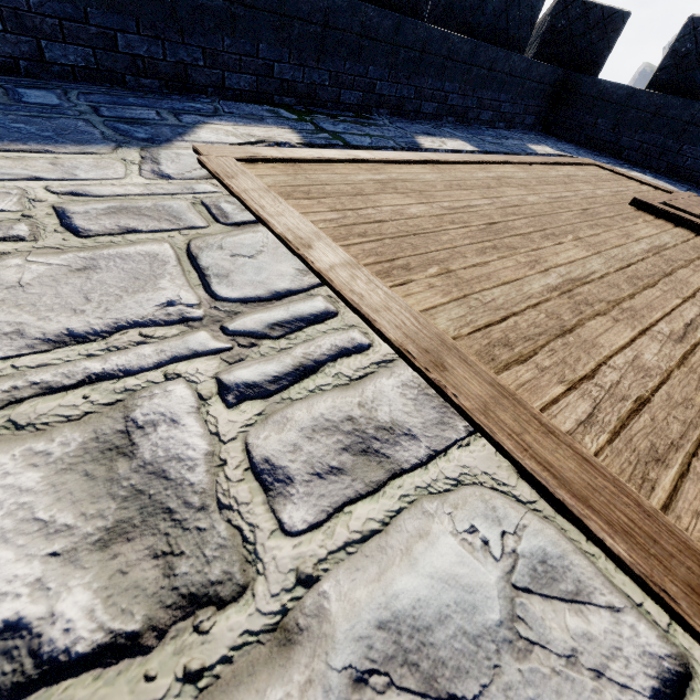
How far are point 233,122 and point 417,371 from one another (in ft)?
9.99

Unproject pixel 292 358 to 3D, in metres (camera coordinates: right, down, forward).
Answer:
(-0.18, 0.03, 1.09)

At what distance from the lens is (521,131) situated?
267 inches

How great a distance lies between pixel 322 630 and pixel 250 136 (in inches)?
126

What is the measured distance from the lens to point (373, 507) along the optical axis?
0.79 meters

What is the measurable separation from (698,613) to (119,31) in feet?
15.6

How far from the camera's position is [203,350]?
1.04 m

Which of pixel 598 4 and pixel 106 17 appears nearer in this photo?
pixel 106 17

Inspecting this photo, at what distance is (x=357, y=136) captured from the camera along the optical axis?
3606mm

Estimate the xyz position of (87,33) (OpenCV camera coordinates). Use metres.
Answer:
(-2.14, -2.59, 2.90)

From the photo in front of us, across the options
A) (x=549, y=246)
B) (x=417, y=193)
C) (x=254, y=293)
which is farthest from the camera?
(x=417, y=193)

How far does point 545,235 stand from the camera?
246cm

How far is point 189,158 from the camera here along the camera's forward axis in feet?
7.18

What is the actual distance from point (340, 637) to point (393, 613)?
0.11 meters

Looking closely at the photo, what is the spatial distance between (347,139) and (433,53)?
2731 millimetres

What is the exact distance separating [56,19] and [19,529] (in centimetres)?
397

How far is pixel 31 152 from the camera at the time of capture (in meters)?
1.80

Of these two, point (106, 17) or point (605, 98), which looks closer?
point (106, 17)

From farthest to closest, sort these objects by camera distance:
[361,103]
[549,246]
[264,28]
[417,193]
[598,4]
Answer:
[598,4] → [361,103] → [264,28] → [417,193] → [549,246]

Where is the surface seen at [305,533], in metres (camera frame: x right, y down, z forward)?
(-0.09, 0.38, 0.72)

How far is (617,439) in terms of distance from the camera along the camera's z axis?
43.8 inches

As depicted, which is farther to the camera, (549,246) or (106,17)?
(106,17)

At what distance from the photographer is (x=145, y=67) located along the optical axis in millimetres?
3228
